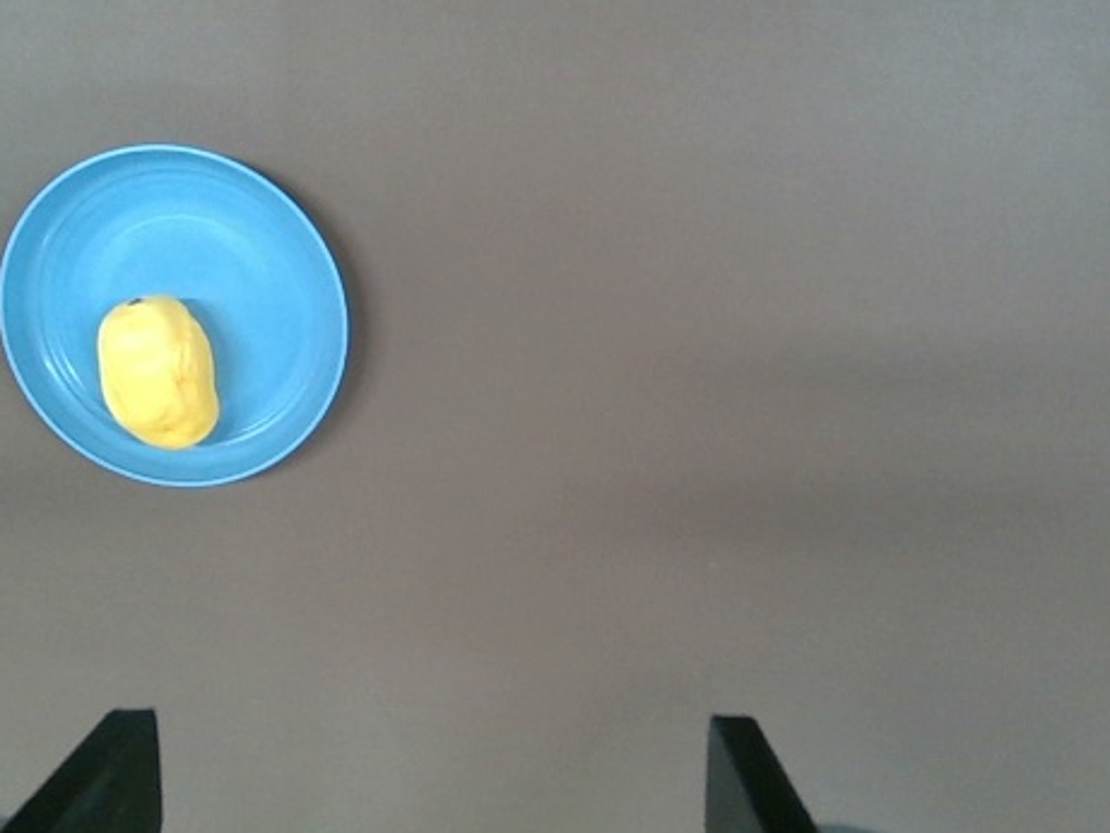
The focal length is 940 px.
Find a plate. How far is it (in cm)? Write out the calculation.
Location: (179, 222)
Edge pixels: (173, 145), (173, 485)
Span in pixels = 485 - 145 = 340 px
Actual span ~ 19.8 cm
Depth = focal length * actual span / span in pixels = 940 * 19.8 / 340 = 54.7 cm
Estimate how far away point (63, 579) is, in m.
0.593
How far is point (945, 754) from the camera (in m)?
0.644
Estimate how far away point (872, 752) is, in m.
0.642
